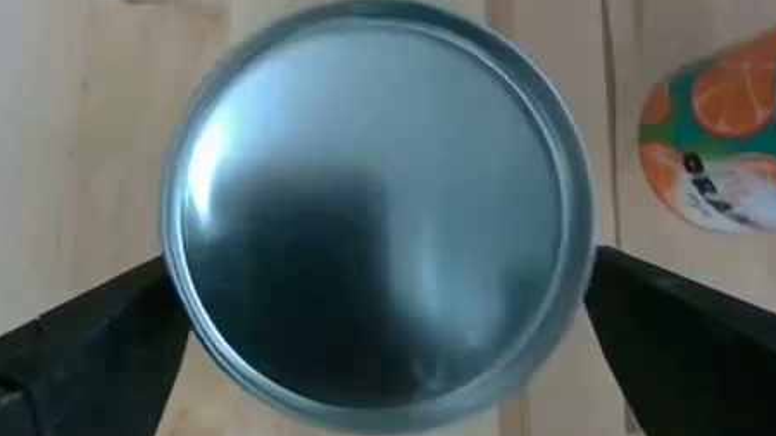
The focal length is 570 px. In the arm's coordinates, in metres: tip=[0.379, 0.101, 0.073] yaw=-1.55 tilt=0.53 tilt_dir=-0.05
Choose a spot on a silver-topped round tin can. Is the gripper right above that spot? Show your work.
Silver-topped round tin can: pixel (376, 212)
Going straight down, the gripper lands at: (405, 281)
Gap right in the image ≈ -0.007 m
Gap up in the image ≈ 0.011 m
Image right, in the arm's axes = (cos(yaw), sin(yaw)) = (cos(-1.55), sin(-1.55)) = (0.021, -1.000)
Image up, in the arm's axes = (-sin(yaw), cos(yaw)) = (1.000, 0.021)
Move = gap right × image right + gap up × image up = -0.007 × (0.021, -1.000) + 0.011 × (1.000, 0.021) = (0.011, 0.007) m
Target = tip + move = (0.379, 0.101) + (0.011, 0.007) = (0.390, 0.108) m
Length of the move = √(0.011² + 0.007²) = 0.013 m
Lined up (within 0.02 m)? 0.013 < 0.02, so yes
